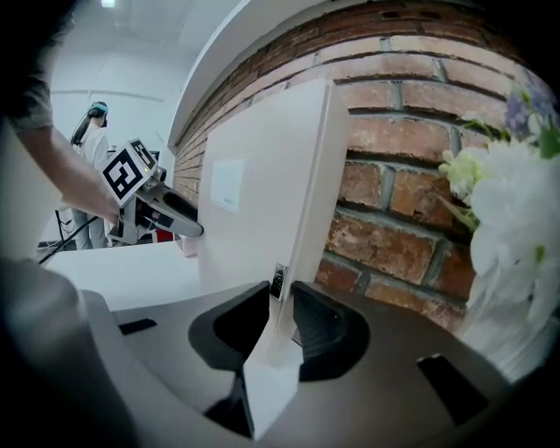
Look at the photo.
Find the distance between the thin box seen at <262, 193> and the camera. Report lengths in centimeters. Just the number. 12.2
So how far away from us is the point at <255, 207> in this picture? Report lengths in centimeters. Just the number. 12.7
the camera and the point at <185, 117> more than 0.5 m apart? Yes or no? yes
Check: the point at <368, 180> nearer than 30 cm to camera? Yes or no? yes
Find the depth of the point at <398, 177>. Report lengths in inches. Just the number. 4.1
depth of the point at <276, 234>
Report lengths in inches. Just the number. 4.5
